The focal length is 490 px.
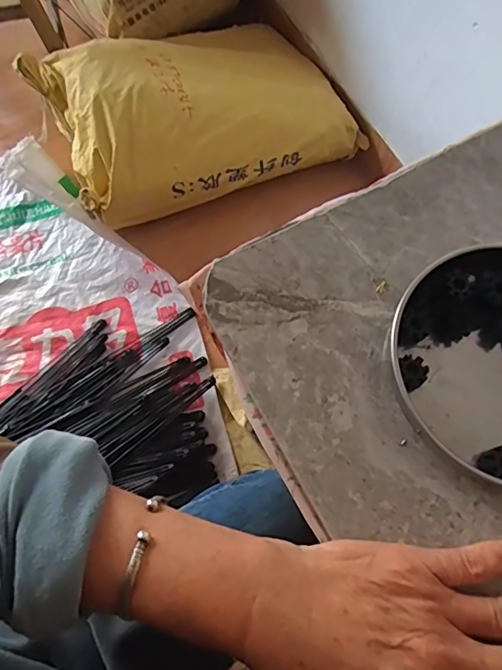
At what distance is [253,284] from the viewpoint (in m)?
0.315

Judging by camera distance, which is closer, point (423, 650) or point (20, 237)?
point (423, 650)

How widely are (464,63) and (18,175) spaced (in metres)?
0.942

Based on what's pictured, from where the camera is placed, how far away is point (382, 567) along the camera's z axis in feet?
0.799

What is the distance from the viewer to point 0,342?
113.4 centimetres

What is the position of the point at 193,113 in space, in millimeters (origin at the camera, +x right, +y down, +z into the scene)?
(-128, -493, 1098)

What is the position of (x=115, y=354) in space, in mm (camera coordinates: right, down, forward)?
(-303, 43, 1101)

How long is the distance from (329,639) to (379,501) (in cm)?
7.9

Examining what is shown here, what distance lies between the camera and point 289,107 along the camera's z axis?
1.177 metres

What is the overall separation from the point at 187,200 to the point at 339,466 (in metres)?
0.997

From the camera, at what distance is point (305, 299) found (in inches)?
12.31

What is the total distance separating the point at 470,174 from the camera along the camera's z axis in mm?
345

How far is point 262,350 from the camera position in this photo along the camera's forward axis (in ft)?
0.991

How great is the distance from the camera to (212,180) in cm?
115.3

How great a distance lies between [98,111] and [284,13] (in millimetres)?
672

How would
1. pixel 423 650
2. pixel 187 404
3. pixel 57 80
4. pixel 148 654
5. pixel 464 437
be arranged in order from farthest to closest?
pixel 57 80
pixel 187 404
pixel 148 654
pixel 464 437
pixel 423 650

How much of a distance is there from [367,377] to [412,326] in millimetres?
40

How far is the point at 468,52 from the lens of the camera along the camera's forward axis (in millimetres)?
896

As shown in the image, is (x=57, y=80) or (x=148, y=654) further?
(x=57, y=80)

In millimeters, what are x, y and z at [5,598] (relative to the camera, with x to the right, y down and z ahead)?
(-112, 120, 226)

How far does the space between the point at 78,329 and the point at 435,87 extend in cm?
90.7

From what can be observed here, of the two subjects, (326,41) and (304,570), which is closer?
(304,570)

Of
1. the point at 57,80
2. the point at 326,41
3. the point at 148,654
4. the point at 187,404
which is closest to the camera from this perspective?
the point at 148,654
